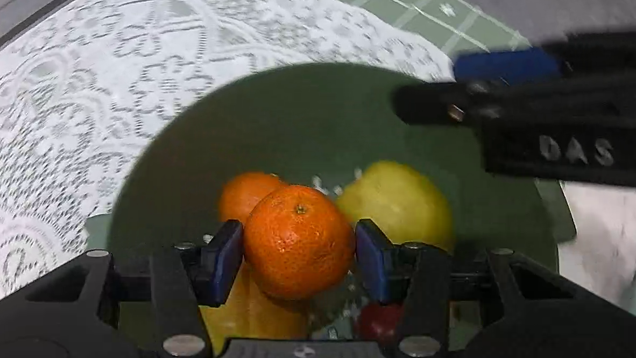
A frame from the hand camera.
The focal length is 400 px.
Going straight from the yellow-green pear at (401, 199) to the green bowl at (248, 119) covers 9 centimetres.
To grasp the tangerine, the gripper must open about 4 centimetres.
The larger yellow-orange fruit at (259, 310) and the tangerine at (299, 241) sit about 5 centimetres from each other.
